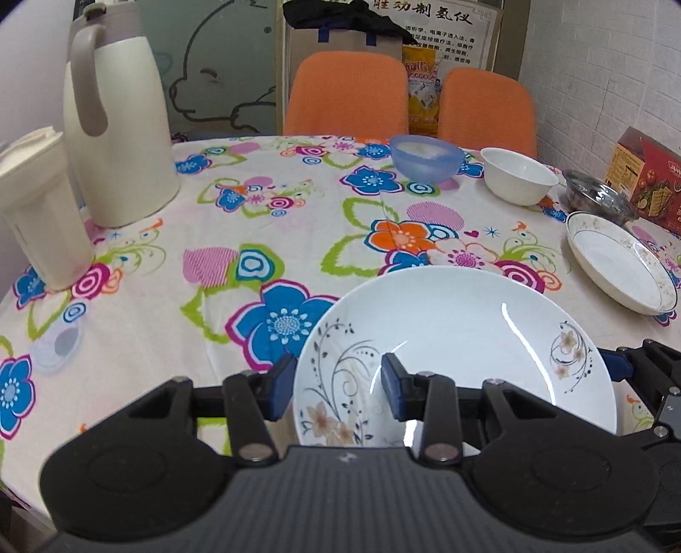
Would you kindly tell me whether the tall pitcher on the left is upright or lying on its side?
It is upright.
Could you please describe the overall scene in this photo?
A table with a colourful floral cover holds several bowls and plates, along with a tall white pitcher and a lidded container on the left. A black gripper is in the foreground next to a large white plate decorated with flowers. Behind the table are two orange chairs, and a pale brick-patterned wall is on the right.
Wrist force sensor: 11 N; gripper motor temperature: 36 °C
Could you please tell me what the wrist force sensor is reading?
The wrist force sensor is reading 11 N.
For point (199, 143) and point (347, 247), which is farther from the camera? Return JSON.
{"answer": "point (199, 143)"}
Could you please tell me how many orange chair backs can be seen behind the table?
There are two orange chair backs behind the table.
